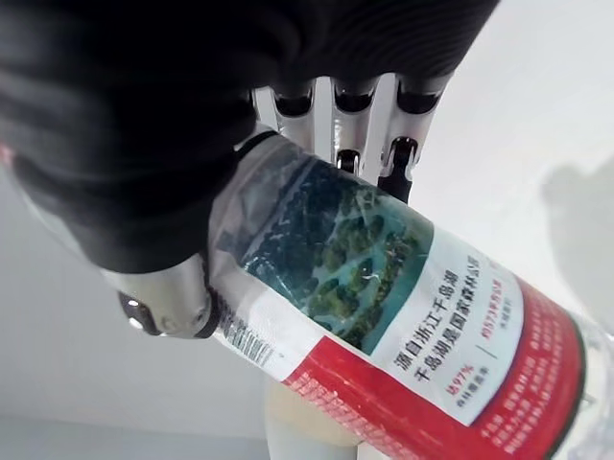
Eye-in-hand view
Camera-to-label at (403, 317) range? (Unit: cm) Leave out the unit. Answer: 7.6
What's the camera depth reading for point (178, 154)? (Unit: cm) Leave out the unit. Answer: 4.6
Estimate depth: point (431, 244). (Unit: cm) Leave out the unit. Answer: 8.5
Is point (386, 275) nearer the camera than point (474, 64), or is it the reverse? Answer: point (386, 275)
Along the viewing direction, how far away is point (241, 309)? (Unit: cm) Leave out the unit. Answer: 8.3
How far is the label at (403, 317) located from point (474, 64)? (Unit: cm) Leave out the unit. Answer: 38.0
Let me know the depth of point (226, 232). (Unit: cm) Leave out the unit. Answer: 8.3
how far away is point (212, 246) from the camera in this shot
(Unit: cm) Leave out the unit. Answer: 8.3
